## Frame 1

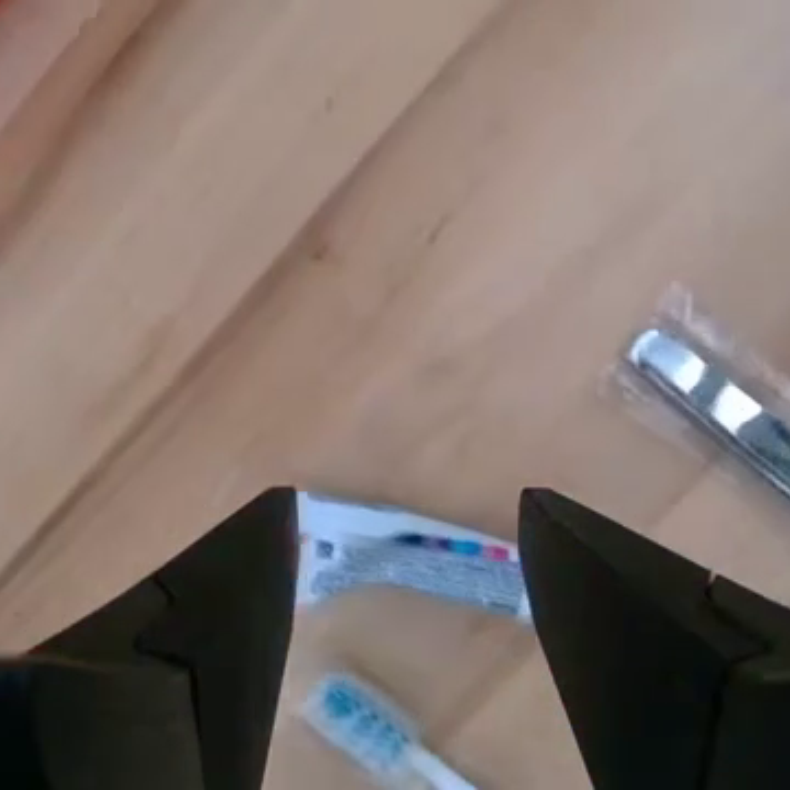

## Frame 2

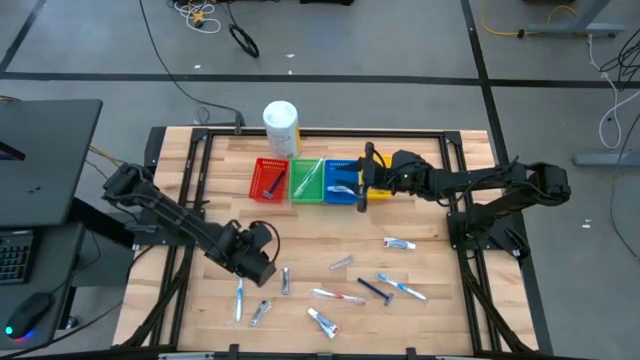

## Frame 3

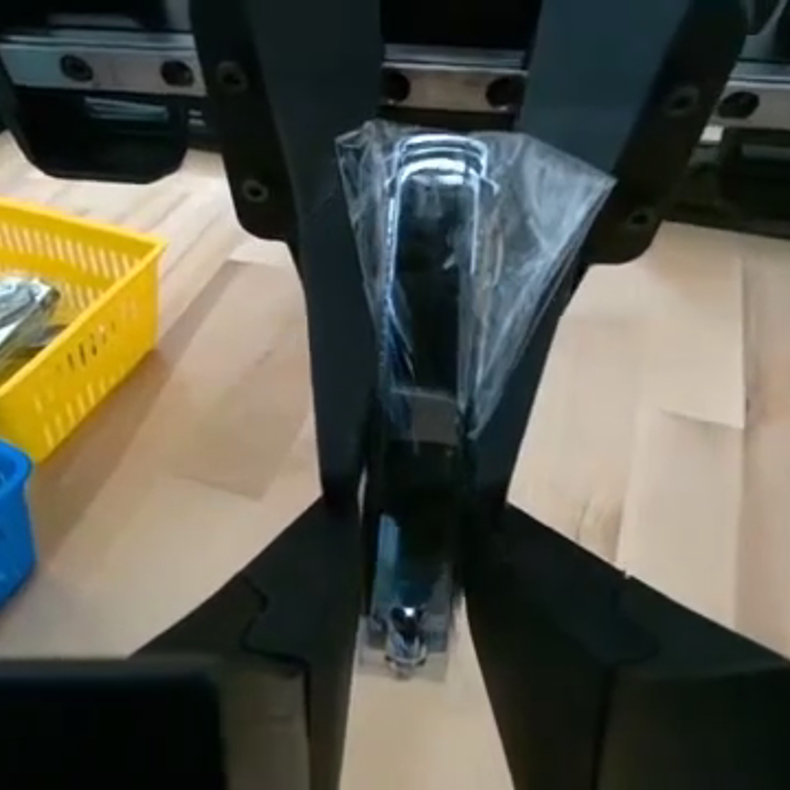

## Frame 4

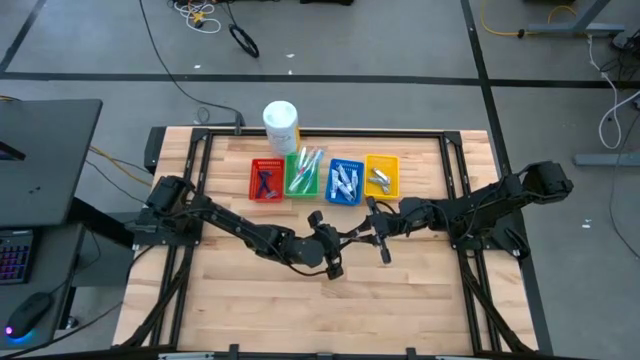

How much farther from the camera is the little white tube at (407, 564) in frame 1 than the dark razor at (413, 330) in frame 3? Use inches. 4.3
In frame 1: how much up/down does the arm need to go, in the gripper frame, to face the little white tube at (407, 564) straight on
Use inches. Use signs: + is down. +2.2
